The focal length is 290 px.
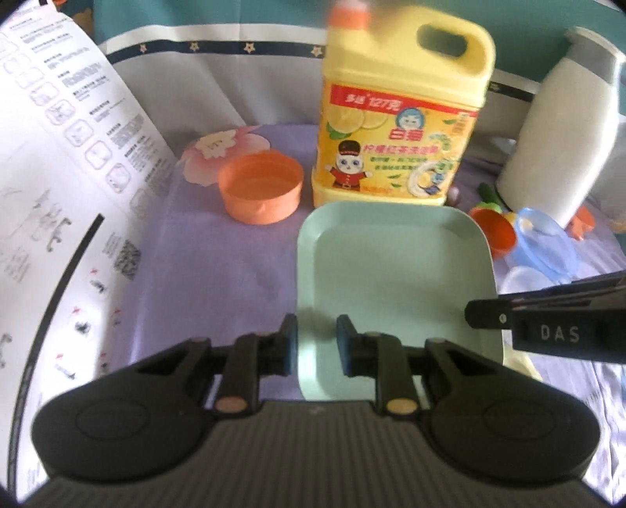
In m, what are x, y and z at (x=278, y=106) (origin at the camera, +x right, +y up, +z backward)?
(-0.056, 0.217, -0.396)

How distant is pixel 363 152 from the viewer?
249 millimetres

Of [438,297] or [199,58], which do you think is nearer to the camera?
[438,297]

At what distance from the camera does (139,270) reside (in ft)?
0.84

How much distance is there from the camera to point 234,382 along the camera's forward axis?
70mm

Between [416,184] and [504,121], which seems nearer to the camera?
[416,184]

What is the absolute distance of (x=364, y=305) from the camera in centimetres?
17.3

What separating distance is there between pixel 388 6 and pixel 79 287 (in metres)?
0.38

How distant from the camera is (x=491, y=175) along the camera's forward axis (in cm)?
41.5

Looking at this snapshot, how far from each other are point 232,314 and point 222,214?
0.397ft

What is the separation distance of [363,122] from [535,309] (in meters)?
0.20

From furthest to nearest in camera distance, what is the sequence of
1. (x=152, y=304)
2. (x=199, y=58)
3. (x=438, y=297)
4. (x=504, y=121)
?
(x=504, y=121) > (x=199, y=58) > (x=152, y=304) > (x=438, y=297)

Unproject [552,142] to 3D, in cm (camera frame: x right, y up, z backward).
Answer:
(31.6, 14.5, -27.0)

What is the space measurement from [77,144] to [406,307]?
0.38 meters

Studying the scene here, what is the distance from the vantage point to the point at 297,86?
0.37 metres

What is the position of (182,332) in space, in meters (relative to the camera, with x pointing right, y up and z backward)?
(-0.112, -0.069, -0.220)

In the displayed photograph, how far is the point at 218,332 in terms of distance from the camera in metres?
0.22

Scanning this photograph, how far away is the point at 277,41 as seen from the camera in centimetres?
32.0

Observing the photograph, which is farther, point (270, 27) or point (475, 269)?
point (270, 27)

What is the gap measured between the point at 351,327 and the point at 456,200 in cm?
29.4

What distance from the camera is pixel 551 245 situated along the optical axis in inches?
12.72

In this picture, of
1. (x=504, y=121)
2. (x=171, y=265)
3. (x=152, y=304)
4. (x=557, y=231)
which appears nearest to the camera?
(x=152, y=304)
